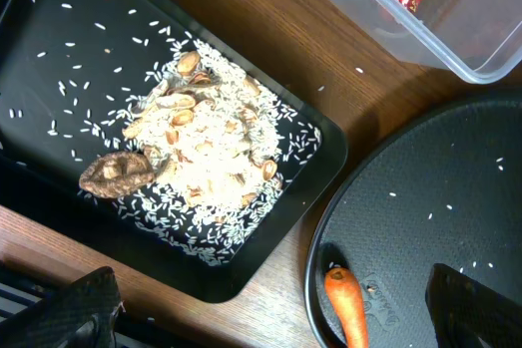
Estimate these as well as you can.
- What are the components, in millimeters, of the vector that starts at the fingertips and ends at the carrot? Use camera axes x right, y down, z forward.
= (66, 79, 223)
